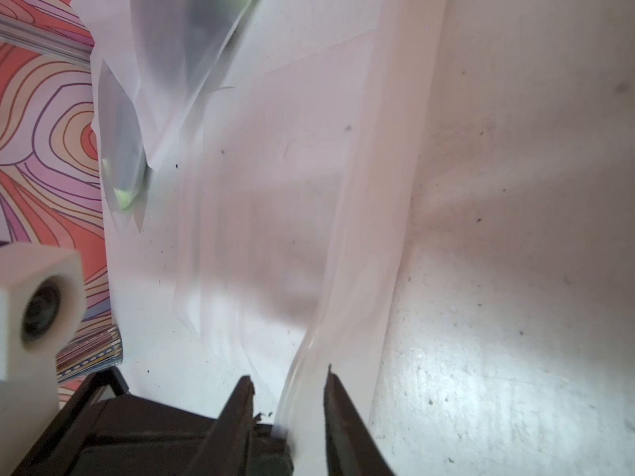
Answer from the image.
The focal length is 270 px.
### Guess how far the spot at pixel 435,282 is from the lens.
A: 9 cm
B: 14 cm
B: 14 cm

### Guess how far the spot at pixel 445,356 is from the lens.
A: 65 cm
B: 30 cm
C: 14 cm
C: 14 cm

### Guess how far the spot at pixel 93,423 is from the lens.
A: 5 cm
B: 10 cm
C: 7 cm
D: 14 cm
B: 10 cm

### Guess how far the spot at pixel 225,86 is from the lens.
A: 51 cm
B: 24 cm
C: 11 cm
B: 24 cm

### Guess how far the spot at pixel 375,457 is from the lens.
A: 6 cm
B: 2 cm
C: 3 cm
A: 6 cm

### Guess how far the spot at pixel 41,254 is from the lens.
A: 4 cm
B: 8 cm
B: 8 cm

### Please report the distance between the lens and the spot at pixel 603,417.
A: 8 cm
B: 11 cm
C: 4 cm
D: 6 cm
B: 11 cm

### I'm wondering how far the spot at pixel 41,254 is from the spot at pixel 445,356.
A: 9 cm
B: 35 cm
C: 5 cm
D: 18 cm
D: 18 cm

